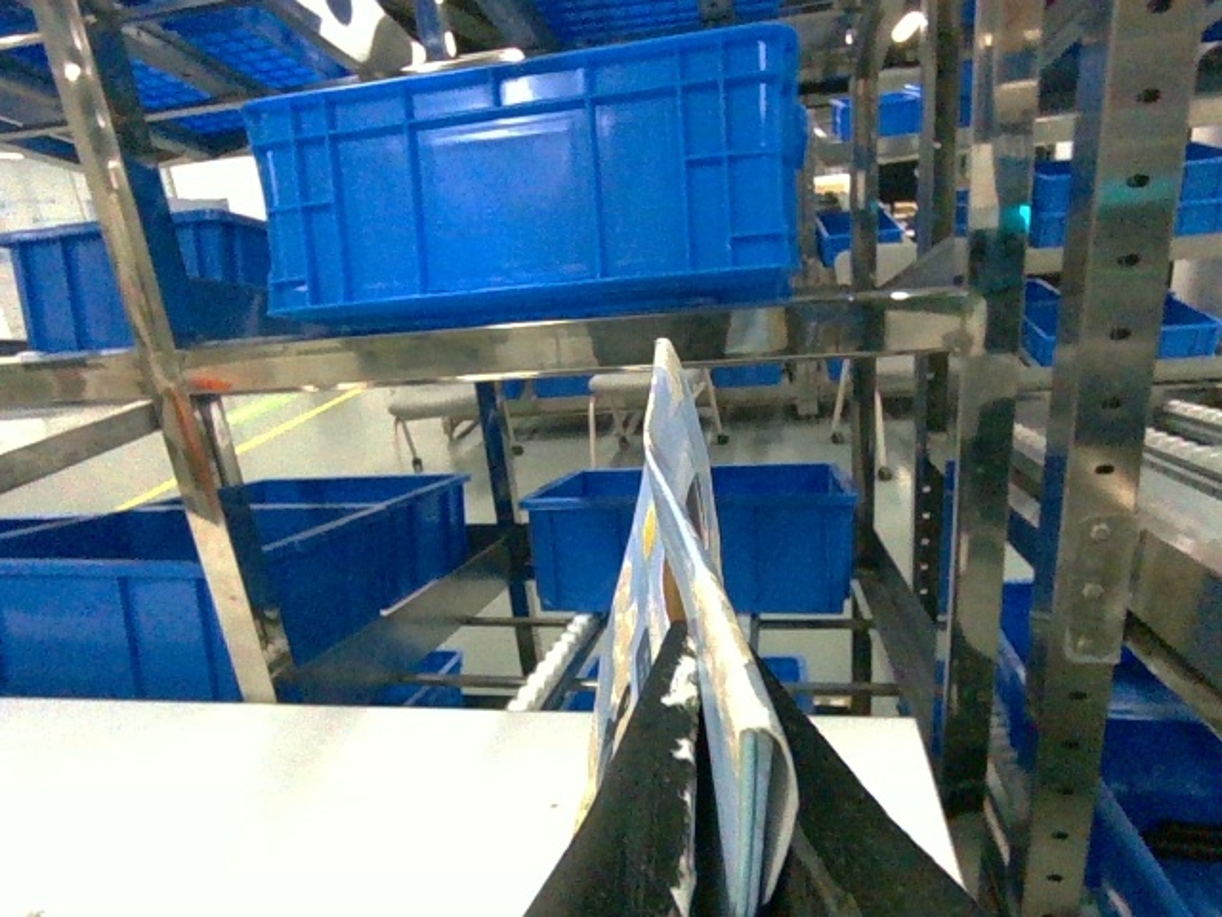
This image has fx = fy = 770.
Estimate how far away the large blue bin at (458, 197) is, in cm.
57.7
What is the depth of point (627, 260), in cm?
54.3
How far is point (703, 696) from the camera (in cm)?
8.0
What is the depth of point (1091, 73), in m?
0.49
